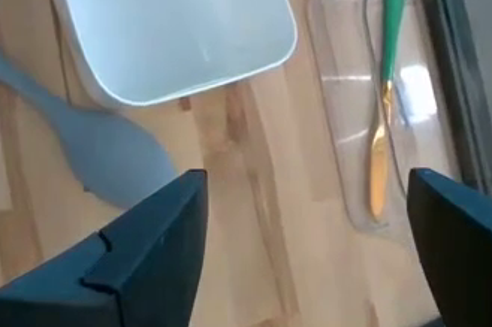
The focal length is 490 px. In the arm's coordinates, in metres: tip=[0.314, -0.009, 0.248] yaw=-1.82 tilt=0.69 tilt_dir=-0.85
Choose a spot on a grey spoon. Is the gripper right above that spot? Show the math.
Grey spoon: at (120, 164)
Going straight down, the gripper lands at: (130, 201)
Offset right in the image: about -0.008 m
Offset up in the image: about 0.025 m
Image right, in the arm's axes = (cos(yaw), sin(yaw)) = (cos(-1.82), sin(-1.82)) = (-0.247, -0.969)
Image up, in the arm's axes = (-sin(yaw), cos(yaw)) = (0.969, -0.247)
Move = offset right * image right + offset up * image up = -0.008 * (-0.247, -0.969) + 0.025 * (0.969, -0.247) = (0.026, 0.002) m
Goal = tip + move = (0.314, -0.009) + (0.026, 0.002) = (0.340, -0.007) m
Distance to move = sqrt(0.026^2 + 0.002^2) = 0.026 m
Lined up (within 0.02 m)? 0.026 >= 0.02, so no
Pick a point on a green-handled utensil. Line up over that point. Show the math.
Green-handled utensil: at (392, 0)
Going straight down, the gripper lands at: (130, 201)
Offset right in the image: about 0.240 m
Offset up in the image: about 0.197 m
Image right, in the arm's axes = (cos(yaw), sin(yaw)) = (cos(-1.82), sin(-1.82)) = (-0.247, -0.969)
Image up, in the arm's axes = (-sin(yaw), cos(yaw)) = (0.969, -0.247)
Move = offset right * image right + offset up * image up = 0.240 * (-0.247, -0.969) + 0.197 * (0.969, -0.247) = (0.132, -0.281) m
Goal = tip + move = (0.314, -0.009) + (0.132, -0.281) = (0.446, -0.290) m
Distance to move = sqrt(0.132^2 + (-0.281)^2) = 0.310 m
Lined up before moving (within 0.02 m)? 0.310 >= 0.02, so no
